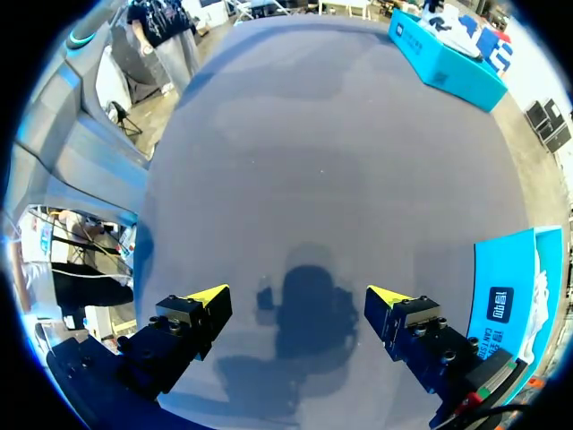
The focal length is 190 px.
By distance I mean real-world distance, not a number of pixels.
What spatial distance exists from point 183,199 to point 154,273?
146 millimetres

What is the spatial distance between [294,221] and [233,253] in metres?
0.10

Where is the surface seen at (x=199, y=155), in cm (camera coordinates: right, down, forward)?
(-18.2, -11.9, 29.6)

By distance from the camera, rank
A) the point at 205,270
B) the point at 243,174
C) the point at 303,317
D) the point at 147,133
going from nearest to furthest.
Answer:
the point at 303,317 < the point at 205,270 < the point at 243,174 < the point at 147,133

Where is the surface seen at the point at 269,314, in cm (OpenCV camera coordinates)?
(-3.9, 12.9, 23.2)

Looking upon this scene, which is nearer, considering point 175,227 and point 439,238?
point 439,238

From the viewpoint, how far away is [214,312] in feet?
0.28

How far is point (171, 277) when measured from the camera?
25.0 cm

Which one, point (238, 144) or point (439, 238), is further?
point (238, 144)

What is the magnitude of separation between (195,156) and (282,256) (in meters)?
0.24

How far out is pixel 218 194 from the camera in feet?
0.90

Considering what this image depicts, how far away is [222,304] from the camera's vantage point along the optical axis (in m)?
0.10

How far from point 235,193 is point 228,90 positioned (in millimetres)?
272

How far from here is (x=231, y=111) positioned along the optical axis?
1.031 ft

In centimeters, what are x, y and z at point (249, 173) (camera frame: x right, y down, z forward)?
(-7.7, -7.3, 27.9)

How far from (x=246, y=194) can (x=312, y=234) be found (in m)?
0.11

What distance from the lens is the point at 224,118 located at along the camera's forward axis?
0.31 m

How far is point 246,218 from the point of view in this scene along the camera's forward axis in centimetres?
26.3

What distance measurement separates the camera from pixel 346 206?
25.7cm

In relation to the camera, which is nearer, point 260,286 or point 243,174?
point 260,286

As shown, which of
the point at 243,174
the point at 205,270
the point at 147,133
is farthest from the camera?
the point at 147,133

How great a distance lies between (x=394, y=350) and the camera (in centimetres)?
6.9

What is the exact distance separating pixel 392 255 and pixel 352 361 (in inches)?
6.52
